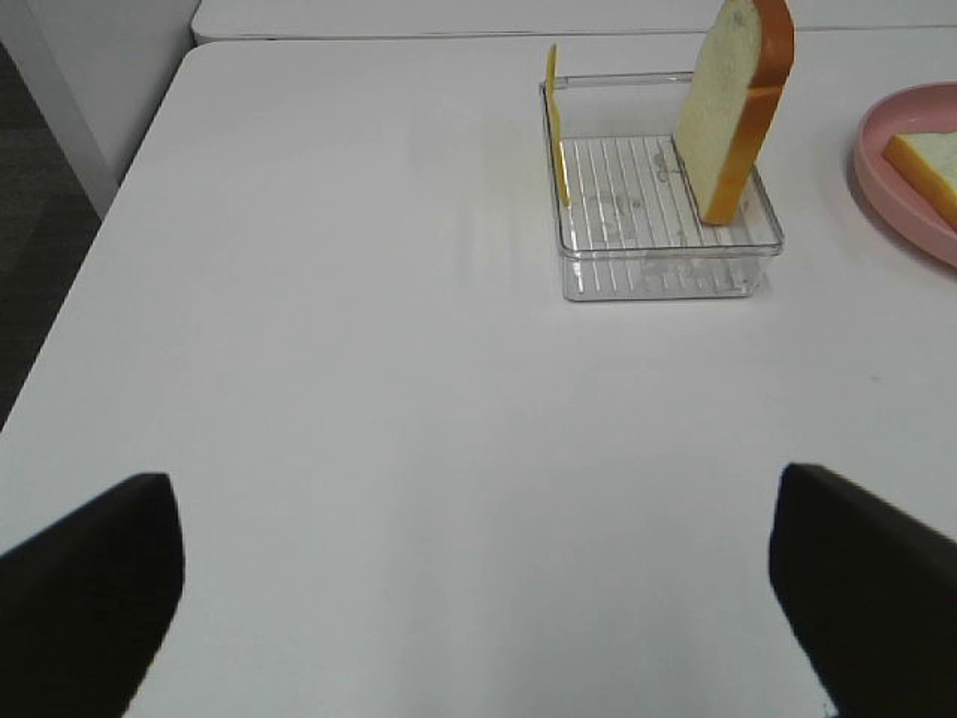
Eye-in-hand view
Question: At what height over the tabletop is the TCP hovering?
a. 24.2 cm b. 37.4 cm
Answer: a.

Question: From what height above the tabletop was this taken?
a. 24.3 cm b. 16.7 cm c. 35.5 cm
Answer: c.

